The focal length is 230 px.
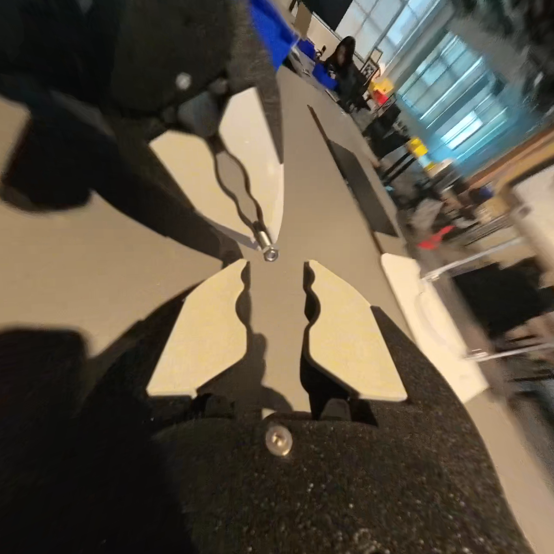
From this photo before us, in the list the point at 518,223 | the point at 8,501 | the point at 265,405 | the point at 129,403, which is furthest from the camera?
the point at 518,223

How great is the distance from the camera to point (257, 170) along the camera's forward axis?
142 mm

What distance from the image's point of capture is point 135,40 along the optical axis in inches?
4.06

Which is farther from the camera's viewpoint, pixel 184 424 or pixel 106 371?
pixel 106 371

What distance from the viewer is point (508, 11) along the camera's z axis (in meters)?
4.189

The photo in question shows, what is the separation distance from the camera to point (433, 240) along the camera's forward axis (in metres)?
3.086

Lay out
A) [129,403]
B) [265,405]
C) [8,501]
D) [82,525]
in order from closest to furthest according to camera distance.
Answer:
1. [82,525]
2. [129,403]
3. [8,501]
4. [265,405]

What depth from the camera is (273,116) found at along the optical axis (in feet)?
0.428

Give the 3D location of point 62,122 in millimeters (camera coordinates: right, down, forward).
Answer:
(-168, -122, 183)

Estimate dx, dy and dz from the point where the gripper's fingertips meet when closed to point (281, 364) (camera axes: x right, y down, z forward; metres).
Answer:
(0.004, 0.081, 0.042)

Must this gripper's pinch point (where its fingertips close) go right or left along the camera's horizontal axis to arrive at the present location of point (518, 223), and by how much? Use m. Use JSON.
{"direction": "right", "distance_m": 0.337}

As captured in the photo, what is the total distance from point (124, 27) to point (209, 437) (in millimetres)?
160

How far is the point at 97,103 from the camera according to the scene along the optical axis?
0.113 m

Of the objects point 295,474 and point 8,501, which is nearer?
point 295,474

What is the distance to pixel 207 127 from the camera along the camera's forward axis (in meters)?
0.142

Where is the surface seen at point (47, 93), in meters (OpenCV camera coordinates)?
(-0.184, -0.148, 0.187)

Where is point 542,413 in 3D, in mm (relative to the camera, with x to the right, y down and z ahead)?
(1825, 934, 1595)

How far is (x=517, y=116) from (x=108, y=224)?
7880 millimetres

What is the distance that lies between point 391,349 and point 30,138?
256 mm

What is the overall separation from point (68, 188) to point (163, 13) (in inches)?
4.86

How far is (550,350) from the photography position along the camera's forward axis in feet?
8.754

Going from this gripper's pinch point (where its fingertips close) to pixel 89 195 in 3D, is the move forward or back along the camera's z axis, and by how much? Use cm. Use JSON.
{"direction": "forward", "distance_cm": 2.3}

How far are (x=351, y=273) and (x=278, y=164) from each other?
0.199m

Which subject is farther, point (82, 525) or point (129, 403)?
point (129, 403)

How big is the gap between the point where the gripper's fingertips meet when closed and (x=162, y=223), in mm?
106

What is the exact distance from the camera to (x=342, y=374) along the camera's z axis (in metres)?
0.066

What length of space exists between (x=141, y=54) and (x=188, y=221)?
0.364ft
